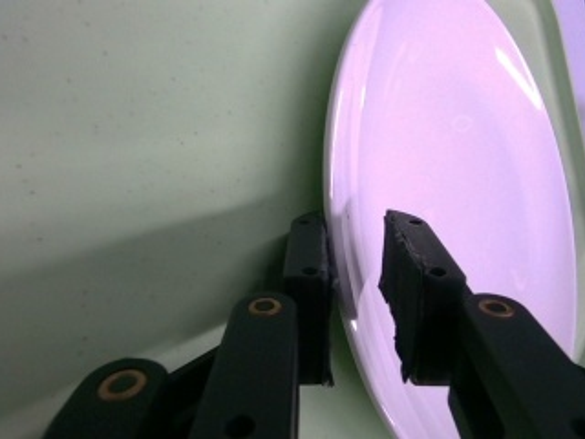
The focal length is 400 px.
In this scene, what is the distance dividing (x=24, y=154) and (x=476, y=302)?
0.288 feet

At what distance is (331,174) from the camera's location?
0.312 feet

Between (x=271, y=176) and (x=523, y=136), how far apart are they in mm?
172

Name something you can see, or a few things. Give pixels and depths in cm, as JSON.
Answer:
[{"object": "tray", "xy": [117, 138], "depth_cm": 9.0}, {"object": "plate", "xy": [465, 138], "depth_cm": 18.0}]

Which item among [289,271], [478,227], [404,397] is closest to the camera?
[289,271]

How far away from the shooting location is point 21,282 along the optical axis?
7.7cm

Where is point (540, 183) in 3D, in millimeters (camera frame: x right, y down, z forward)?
(144, -21, 220)

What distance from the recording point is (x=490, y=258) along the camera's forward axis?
0.185 metres

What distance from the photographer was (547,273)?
21.4 centimetres

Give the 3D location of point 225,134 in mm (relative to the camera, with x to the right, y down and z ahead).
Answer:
(-18, -23, 107)

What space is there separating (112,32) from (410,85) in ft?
0.346

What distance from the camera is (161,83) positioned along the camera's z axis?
9.8 centimetres

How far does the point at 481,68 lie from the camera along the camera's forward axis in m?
0.191

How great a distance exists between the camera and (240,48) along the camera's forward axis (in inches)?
4.47

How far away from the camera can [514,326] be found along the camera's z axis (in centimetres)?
6.0

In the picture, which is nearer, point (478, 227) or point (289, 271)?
point (289, 271)

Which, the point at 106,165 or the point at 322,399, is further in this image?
the point at 322,399
